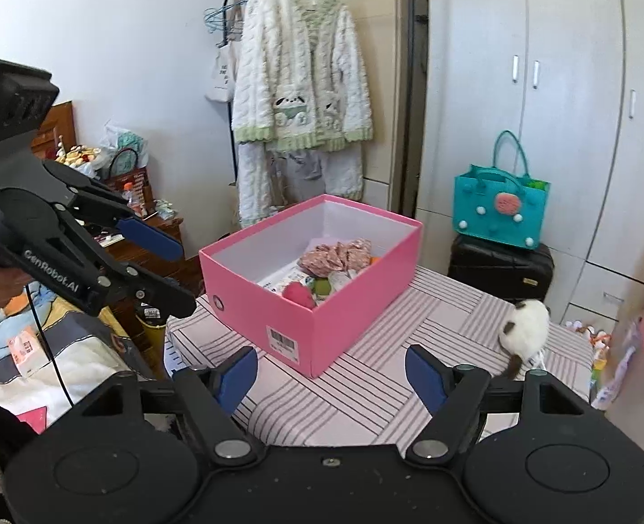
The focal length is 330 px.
Is the spot at pixel (149, 292) nearer to the point the photo was taken from than the spot at pixel (344, 153)?
(A) Yes
(B) No
(A) Yes

Determine the distance from the spot at pixel (344, 153) to the spot at pixel (149, 292).
(A) 1310 mm
(B) 1884 mm
(C) 910 mm
(D) 633 mm
(A) 1310 mm

Is it more than 100 mm from the camera to the spot at pixel (290, 324)?
(A) No
(B) Yes
(B) Yes

Which of the spot at pixel (335, 103) and the spot at pixel (577, 218) is at the greater distance from the camera?
(A) the spot at pixel (335, 103)
(B) the spot at pixel (577, 218)
(A) the spot at pixel (335, 103)

In three-dimensional space, how far apart are the spot at pixel (109, 47) and the spot at pixel (290, 324)?
(A) 1448 mm
(B) 1020 mm
(A) 1448 mm

What's the spatial distance between the spot at pixel (242, 192) and the spot at pixel (335, 103)?
(A) 268 mm
(B) 891 mm
(C) 147 mm
(D) 488 mm
(D) 488 mm

Find the depth of the spot at pixel (242, 192).
(A) 1190 mm
(B) 2454 mm
(A) 1190 mm

The spot at pixel (109, 47) — depth?
(A) 483 mm
(B) 980 mm
(C) 238 mm
(D) 1989 mm
(B) 980 mm

